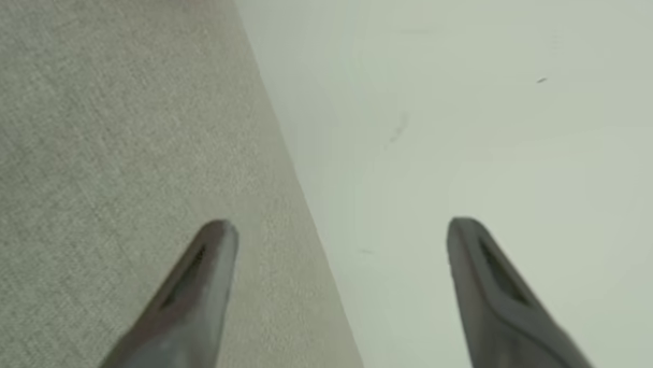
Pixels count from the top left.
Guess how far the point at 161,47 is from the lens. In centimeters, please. 25.0
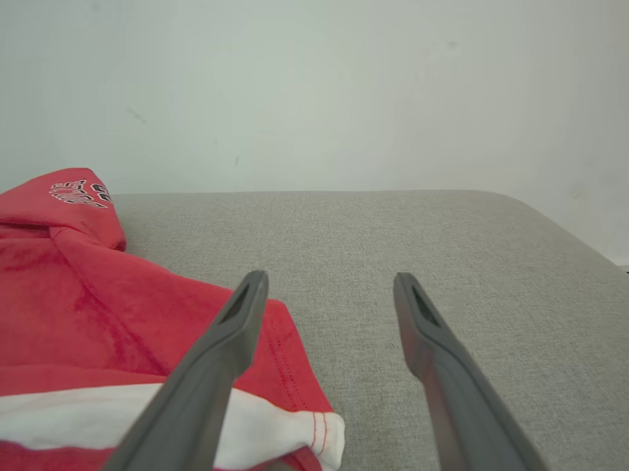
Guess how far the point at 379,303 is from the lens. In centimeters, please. 23.4
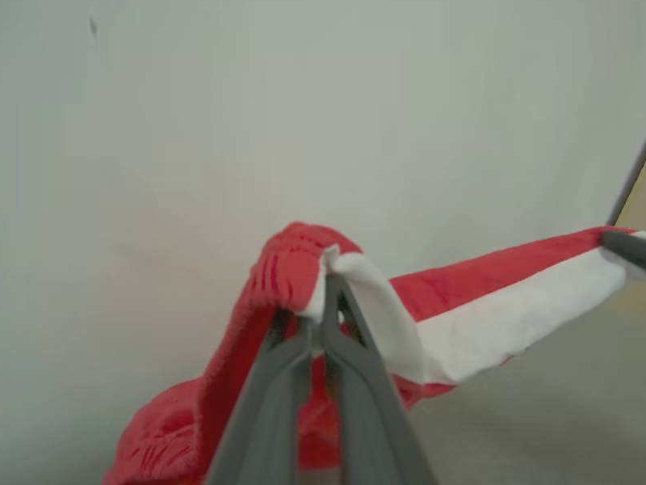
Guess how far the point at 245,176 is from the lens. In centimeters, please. 35.5
